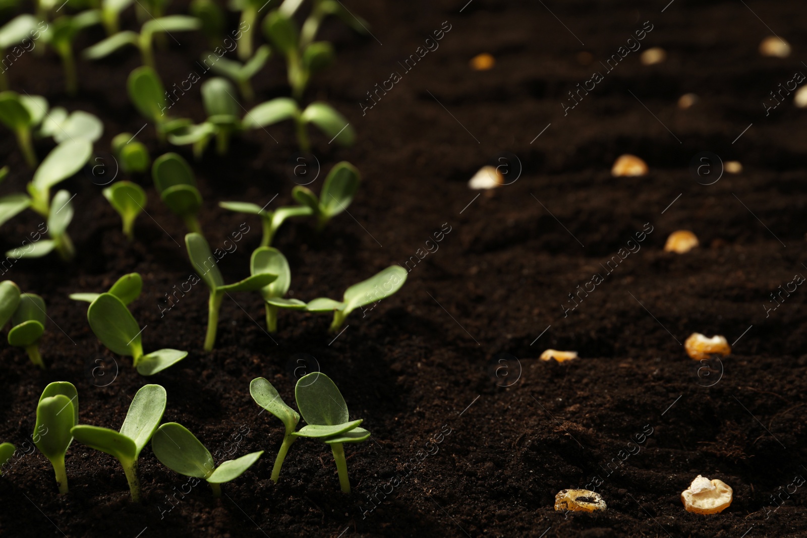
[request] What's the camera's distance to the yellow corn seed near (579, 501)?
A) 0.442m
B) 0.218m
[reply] B)
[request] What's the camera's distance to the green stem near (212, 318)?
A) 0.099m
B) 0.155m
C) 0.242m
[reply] C)
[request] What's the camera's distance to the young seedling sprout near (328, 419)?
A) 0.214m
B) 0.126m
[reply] A)
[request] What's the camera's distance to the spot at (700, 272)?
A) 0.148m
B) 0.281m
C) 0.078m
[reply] B)
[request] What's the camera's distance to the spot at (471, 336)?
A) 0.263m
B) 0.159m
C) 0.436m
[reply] A)
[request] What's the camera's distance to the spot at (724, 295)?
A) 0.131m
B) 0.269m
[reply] B)
